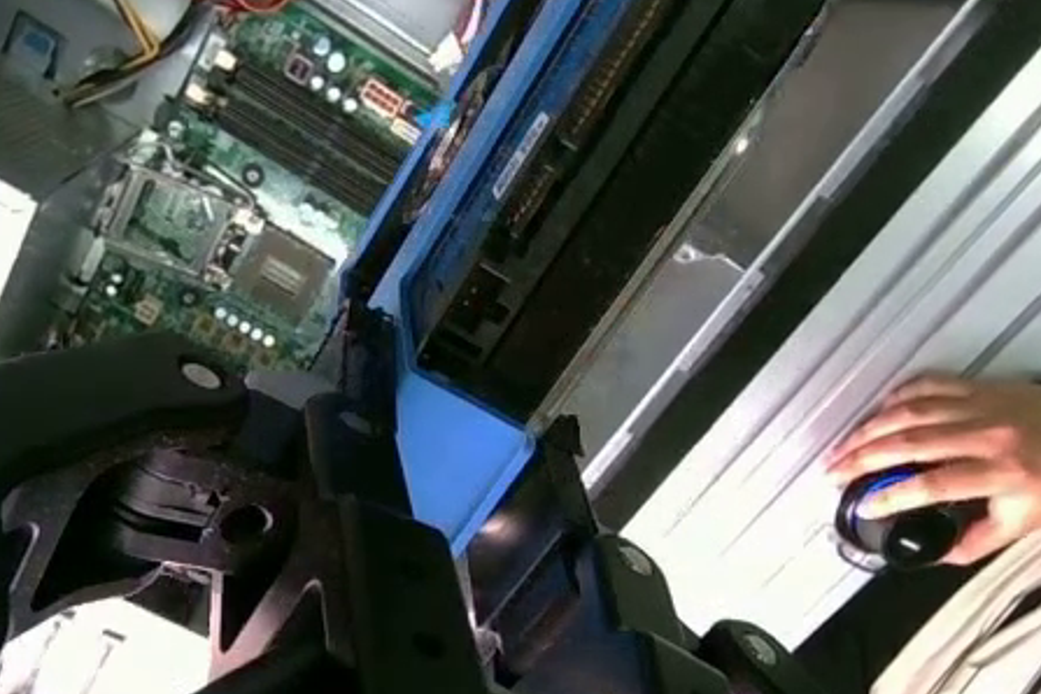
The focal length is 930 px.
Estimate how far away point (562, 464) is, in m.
0.143
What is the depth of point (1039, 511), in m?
0.498
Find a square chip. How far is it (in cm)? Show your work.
Pixel: (282, 273)
Edges: (245, 253), (318, 294)
Apparent size = √((318 - 245)² + (294 - 253)²) = 84 px
True size ≈ 4.3 cm
Distance = focal length × true size / apparent size = 930 × 4.3 / 84 = 47.6 cm
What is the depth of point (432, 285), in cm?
15.2
